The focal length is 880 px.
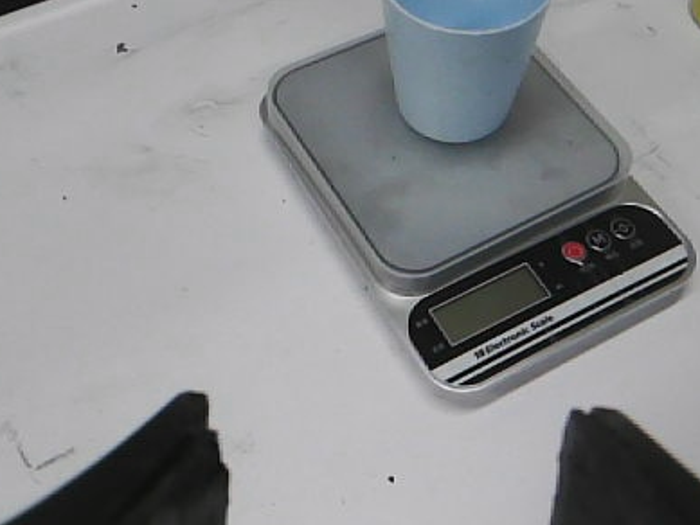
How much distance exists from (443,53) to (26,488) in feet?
0.82

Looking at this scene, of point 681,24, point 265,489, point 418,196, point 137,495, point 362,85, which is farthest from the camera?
point 681,24

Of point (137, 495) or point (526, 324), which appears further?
point (526, 324)

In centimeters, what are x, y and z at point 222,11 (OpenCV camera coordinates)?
(-7.6, -15.1, 53.7)

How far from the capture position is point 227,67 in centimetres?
51.2

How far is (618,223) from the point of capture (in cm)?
41.8

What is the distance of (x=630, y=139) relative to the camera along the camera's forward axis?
47.6 centimetres

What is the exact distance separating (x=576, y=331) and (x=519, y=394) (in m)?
0.04

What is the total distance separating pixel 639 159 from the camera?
468 millimetres

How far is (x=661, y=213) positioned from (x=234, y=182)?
0.712ft

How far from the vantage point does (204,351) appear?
0.41 m

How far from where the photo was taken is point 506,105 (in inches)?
16.36

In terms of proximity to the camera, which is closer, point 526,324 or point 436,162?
point 526,324

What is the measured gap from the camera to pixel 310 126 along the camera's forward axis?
0.44 metres

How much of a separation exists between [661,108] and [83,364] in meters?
0.33

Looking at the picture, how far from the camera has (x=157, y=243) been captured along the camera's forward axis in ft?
1.46

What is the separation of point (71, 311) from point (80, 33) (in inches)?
7.47

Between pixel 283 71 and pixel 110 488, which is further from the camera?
pixel 283 71

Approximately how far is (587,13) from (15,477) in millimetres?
402

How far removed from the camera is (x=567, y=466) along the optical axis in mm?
118

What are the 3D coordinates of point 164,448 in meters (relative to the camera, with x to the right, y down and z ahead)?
(-0.021, 0.021, 0.102)

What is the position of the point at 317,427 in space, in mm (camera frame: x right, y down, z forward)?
(-14, 72, 390)

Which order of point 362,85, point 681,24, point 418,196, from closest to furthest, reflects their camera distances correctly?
point 418,196 < point 362,85 < point 681,24
